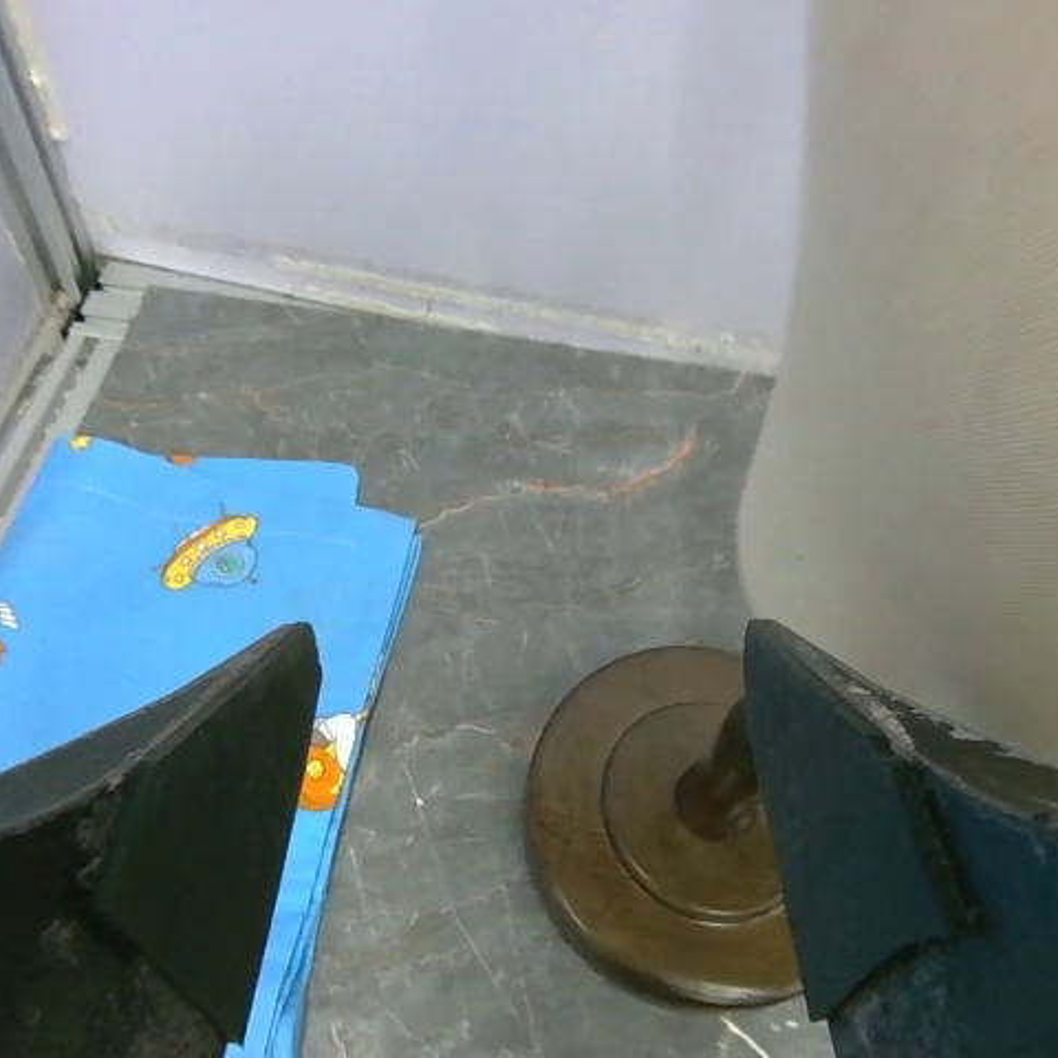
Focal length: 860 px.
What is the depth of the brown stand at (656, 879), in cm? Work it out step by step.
True span ≈ 13.9 cm
Edge pixels: (615, 661), (679, 999)
Span in the image = √((679 - 615)² + (999 - 661)²) = 344 px
Distance = focal length × true span / span in the image = 860 × 13.9 / 344 = 34.8 cm
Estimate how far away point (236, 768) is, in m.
0.105
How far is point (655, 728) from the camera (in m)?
0.376
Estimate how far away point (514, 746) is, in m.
0.391
